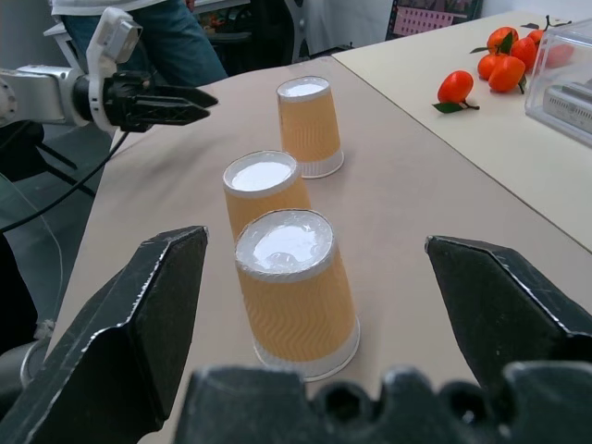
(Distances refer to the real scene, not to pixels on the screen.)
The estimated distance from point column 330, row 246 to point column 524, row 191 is 24 centimeters.
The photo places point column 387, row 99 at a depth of 52 centimeters.
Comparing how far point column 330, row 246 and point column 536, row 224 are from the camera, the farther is point column 536, row 224.
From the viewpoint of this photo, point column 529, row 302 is 6 centimeters away.
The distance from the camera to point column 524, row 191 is 32 centimeters.
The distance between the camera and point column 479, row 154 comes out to 38 centimeters.
